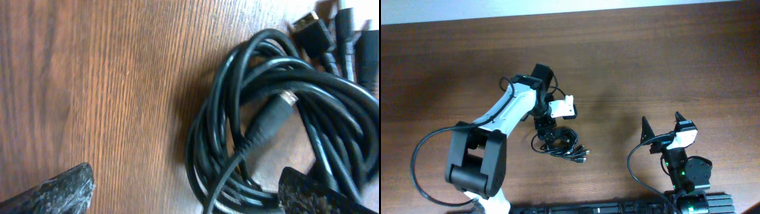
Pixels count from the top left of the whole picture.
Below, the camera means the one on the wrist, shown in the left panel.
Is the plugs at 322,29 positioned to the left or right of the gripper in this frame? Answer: right
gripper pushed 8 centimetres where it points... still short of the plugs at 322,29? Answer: No
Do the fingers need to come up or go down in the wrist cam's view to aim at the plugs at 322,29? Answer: Shift up, then it points at the plugs at 322,29.
